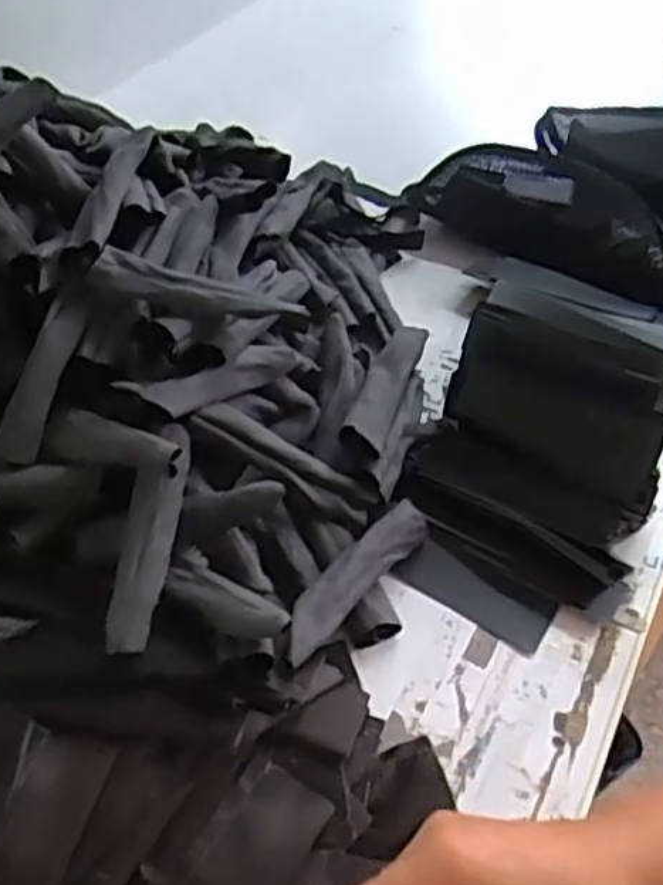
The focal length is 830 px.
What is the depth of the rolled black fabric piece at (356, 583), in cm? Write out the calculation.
Edge pixels: (417, 510), (286, 654)
True size ≈ 13.2 cm
Size in pixels = √((417 - 286)² + (654 - 510)²) = 195 px
Distance = focal length · true size / size in pixels = 830 · 13.2 / 195 = 56.2 cm
